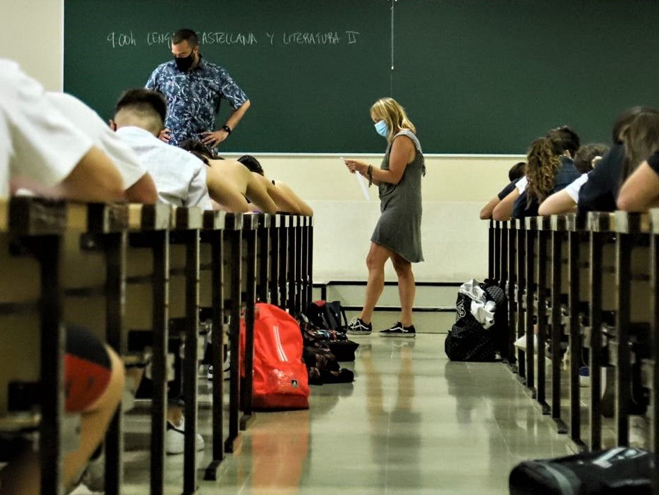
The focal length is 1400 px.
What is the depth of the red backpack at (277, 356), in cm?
519.1
